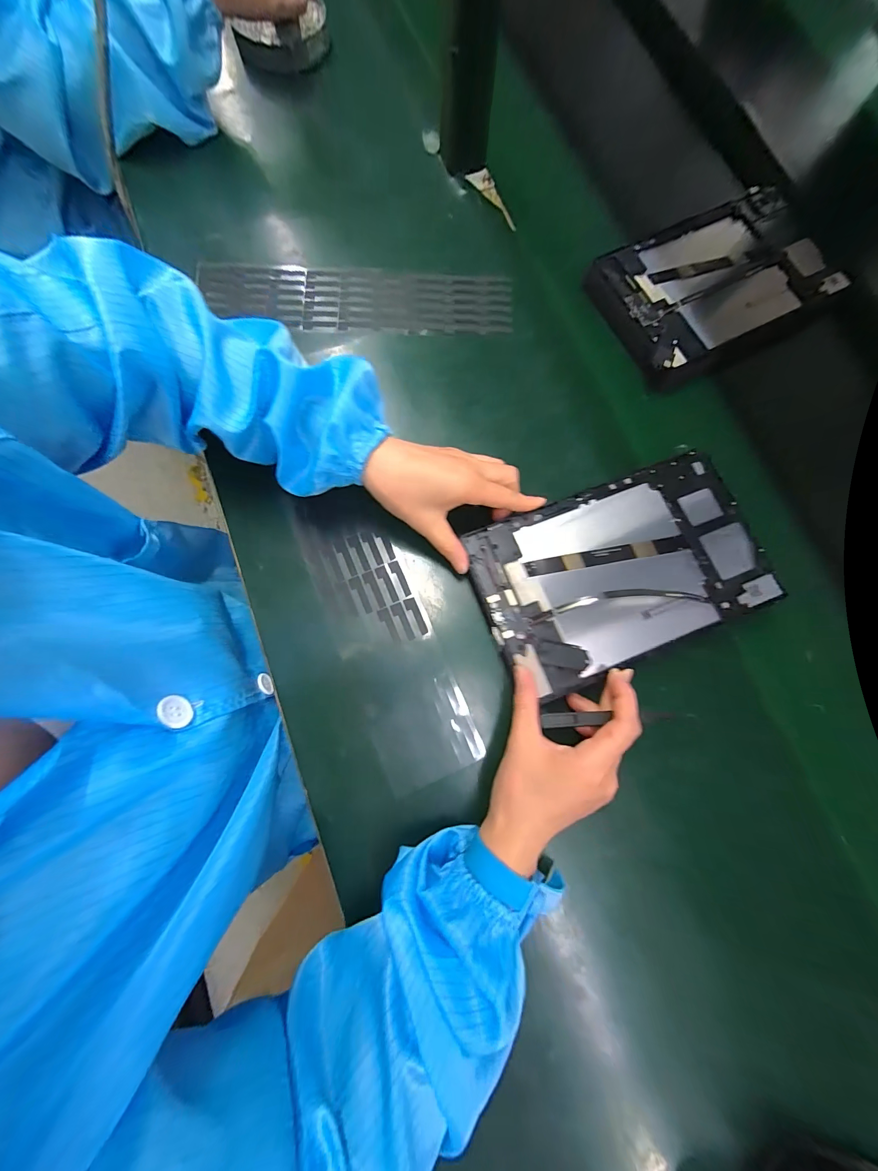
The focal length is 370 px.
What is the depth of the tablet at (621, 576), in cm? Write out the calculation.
Edge pixels: (491, 633), (743, 518)
Real size: about 23.7 cm
Apparent size = sqrt((743 - 491)^2 + (633 - 518)^2) = 277 px
Distance from the camera = focal length * real size / apparent size = 370 * 23.7 / 277 = 31.7 cm
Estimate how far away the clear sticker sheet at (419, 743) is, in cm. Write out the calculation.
Edge pixels: (376, 754), (471, 710)
Real size: about 8.8 cm
Apparent size = sqrt((471 - 376)^2 + (754 - 710)^2) = 105 px
Distance from the camera = focal length * real size / apparent size = 370 * 8.8 / 105 = 31.0 cm
